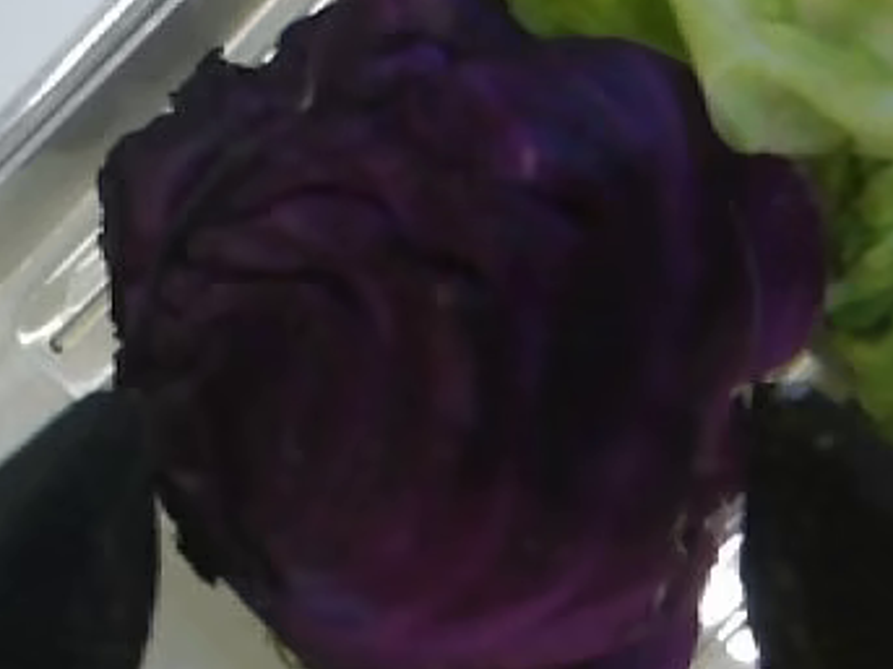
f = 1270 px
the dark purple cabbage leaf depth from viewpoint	16.4 cm
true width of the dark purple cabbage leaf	10.4 cm
